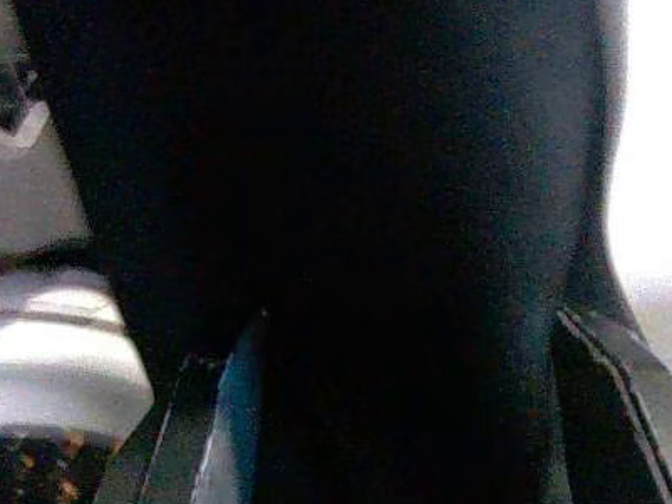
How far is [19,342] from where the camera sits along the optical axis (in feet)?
1.24

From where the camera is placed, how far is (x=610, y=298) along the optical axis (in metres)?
0.11

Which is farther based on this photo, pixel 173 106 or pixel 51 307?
pixel 51 307

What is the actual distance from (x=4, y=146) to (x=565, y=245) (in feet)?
1.06

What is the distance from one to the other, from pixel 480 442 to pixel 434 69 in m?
0.05

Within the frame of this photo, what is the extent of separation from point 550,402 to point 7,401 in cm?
36.1

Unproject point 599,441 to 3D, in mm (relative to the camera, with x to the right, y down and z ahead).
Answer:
(32, 23, 85)

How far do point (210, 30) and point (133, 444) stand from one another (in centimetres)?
5.1

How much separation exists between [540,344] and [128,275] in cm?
6.0

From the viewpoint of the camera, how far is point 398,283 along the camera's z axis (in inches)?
3.73

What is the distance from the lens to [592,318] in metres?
0.09

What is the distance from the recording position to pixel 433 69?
0.08m

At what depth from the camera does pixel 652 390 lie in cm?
7.9

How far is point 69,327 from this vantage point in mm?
387

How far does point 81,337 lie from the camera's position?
0.39m

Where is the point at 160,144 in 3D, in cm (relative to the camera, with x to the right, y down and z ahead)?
(-2.3, -1.4, 9.0)

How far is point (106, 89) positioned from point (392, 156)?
3.8cm

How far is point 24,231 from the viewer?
37.1 centimetres

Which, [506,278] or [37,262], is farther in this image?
[37,262]

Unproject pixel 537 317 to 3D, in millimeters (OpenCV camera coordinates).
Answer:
(27, 9, 93)
